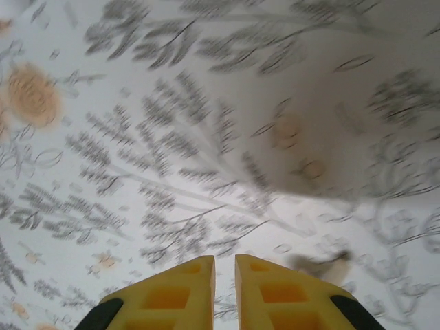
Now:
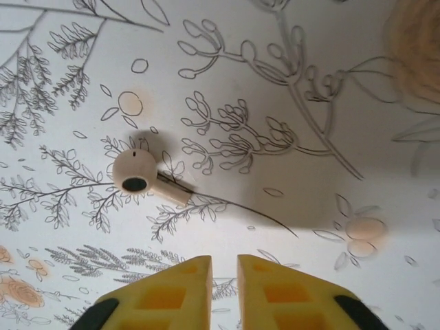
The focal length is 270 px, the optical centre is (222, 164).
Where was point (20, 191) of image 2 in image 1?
hidden
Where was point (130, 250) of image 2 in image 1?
out of view
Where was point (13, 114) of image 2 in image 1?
[164, 248]
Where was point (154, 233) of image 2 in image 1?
out of view
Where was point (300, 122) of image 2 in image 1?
[390, 303]
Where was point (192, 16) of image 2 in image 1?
[332, 235]
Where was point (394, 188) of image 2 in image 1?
out of view
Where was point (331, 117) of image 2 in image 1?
[413, 306]
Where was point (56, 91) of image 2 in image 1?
[208, 245]
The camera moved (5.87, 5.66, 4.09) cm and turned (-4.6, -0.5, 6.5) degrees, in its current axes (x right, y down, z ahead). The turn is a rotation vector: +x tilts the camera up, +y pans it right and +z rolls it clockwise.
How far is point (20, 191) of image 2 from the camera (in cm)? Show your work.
In image 1: hidden, so can't triangulate
Depth by eye: about 12.8 cm
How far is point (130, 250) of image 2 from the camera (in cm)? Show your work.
In image 1: out of view, so can't triangulate
Depth by eye: about 13.1 cm
